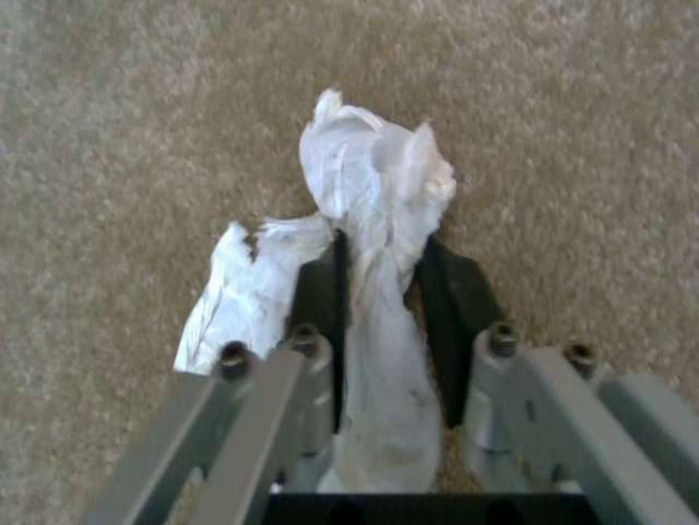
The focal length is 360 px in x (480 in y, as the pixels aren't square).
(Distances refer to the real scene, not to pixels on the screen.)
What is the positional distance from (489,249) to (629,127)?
0.056m

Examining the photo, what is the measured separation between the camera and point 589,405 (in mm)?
61

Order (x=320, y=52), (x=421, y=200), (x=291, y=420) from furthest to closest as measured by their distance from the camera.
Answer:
(x=320, y=52), (x=421, y=200), (x=291, y=420)

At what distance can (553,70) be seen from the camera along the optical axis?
0.127 metres

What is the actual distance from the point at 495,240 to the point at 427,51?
0.060 metres

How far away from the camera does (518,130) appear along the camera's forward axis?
0.422ft

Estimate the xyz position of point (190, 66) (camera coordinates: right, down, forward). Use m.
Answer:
(-0.067, -0.062, 0.148)

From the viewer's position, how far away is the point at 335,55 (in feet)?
0.456

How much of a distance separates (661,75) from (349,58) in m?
0.108

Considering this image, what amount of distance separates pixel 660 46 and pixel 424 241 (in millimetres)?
96

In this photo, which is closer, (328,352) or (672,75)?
(328,352)

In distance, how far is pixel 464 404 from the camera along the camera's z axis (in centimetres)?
9.1

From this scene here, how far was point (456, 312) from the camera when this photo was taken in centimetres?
9.0

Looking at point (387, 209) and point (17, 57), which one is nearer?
point (387, 209)

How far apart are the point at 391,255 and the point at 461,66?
0.064m

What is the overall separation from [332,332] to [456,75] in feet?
0.304

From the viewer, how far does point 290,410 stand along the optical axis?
68 mm

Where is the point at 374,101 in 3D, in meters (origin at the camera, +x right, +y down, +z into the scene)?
(0.010, -0.047, 0.138)

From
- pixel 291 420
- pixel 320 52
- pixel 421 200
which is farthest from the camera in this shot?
pixel 320 52

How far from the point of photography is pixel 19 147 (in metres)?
0.155

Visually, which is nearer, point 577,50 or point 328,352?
point 328,352

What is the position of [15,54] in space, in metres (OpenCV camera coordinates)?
(-0.149, -0.070, 0.158)

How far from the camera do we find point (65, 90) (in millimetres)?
155
